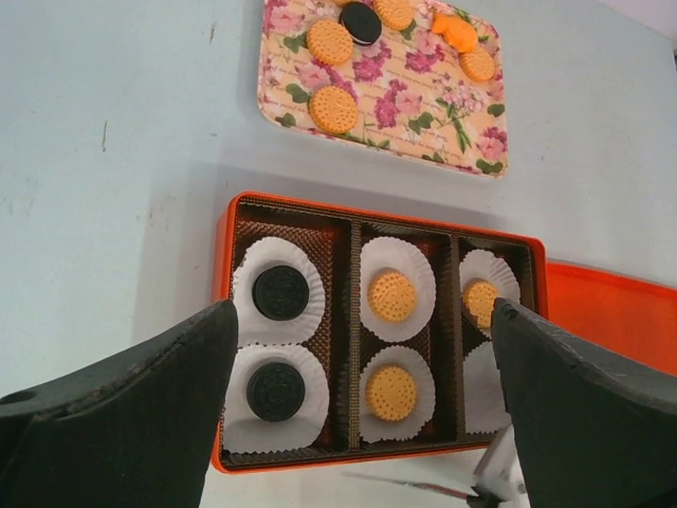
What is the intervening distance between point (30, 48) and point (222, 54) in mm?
146

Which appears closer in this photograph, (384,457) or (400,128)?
(384,457)

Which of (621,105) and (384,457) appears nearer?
(384,457)

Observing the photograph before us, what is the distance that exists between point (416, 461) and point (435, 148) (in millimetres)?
323

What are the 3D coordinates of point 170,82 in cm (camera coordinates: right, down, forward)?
(-14.3, -14.8, 40.0)

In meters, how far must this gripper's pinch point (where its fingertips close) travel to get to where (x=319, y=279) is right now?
0.253

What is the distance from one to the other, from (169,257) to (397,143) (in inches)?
10.04

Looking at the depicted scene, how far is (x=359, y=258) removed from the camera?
15.21 inches

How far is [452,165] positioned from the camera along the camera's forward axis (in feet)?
1.644

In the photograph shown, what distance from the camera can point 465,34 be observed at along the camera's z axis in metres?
0.527

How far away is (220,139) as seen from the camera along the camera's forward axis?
1.335ft

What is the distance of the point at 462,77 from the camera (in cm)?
53.8

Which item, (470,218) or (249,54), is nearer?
(249,54)

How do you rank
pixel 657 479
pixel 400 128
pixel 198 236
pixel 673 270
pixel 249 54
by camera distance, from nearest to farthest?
pixel 657 479, pixel 198 236, pixel 249 54, pixel 400 128, pixel 673 270

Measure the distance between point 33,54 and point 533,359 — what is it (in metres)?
0.418

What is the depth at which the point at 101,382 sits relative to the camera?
85 mm

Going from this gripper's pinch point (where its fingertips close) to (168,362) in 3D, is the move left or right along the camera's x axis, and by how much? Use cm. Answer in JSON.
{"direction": "left", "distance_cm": 4.5}

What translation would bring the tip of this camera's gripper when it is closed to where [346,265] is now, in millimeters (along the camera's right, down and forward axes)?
(-1, -8, 240)

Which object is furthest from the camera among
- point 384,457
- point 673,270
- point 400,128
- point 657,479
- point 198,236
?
point 673,270

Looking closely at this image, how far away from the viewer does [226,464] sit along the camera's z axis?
312 mm

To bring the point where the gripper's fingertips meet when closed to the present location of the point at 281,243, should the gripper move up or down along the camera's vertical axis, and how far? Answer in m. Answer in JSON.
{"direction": "up", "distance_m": 0.026}

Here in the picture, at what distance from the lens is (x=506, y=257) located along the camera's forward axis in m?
0.481

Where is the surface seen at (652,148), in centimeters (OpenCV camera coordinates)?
(49.8, -16.7, 68.4)

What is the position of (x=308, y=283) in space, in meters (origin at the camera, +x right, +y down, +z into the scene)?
(-0.025, 0.025, 0.399)

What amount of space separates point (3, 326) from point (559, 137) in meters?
0.627

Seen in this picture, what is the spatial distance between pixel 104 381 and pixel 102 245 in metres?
0.301

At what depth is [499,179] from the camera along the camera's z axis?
53.4 cm
